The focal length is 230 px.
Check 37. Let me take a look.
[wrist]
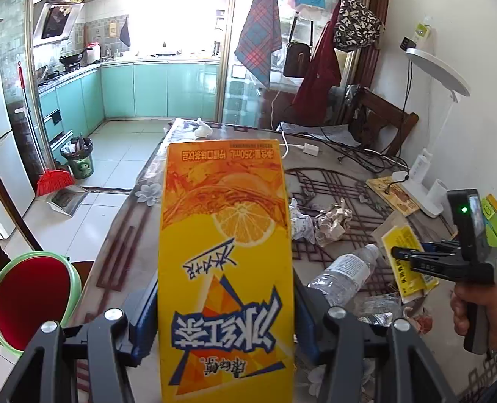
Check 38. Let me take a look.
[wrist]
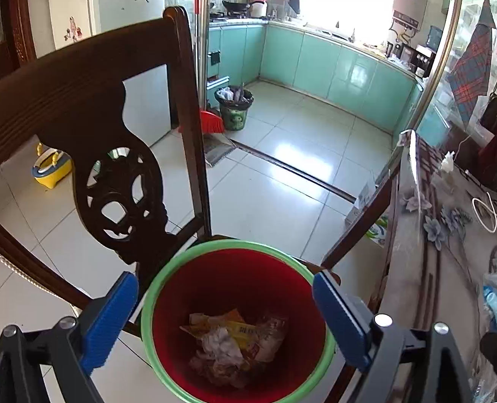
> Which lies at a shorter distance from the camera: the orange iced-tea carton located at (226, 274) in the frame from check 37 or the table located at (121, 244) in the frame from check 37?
orange iced-tea carton
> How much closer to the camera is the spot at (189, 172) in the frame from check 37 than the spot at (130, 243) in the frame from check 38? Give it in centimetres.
26
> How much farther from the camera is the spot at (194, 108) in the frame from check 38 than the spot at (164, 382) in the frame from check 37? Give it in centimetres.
32
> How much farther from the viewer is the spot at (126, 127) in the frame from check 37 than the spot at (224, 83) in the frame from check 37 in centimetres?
122
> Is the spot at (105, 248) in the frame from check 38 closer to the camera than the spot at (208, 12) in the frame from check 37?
yes
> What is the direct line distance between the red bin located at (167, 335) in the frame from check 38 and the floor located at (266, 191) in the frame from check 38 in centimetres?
111
